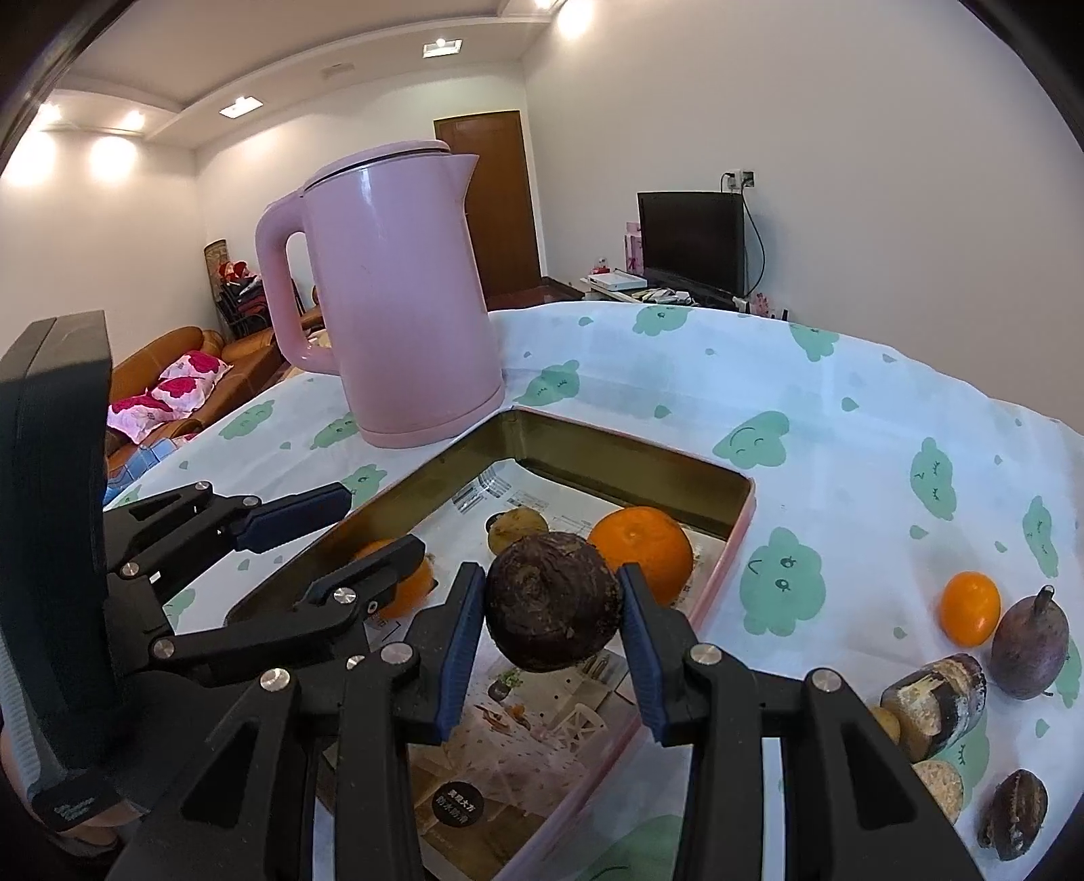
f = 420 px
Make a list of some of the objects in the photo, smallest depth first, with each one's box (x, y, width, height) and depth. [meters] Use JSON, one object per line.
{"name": "small brown potato", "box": [488, 507, 61, 48], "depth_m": 0.192}
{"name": "pink electric kettle", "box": [255, 141, 249, 307], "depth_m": 0.280}
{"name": "black monitor", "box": [639, 192, 107, 116], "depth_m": 1.578}

